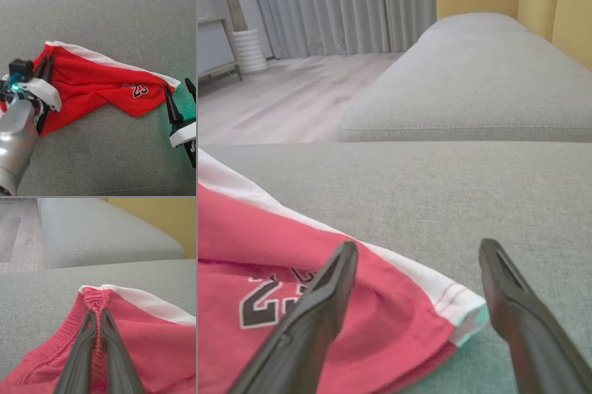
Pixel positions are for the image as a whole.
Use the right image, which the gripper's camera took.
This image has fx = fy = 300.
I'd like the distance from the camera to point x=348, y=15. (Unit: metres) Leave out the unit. 3.406
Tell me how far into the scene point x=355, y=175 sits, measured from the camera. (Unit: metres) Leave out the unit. 0.282
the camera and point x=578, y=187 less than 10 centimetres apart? no
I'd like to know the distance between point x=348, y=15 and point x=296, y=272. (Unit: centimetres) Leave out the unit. 381.3
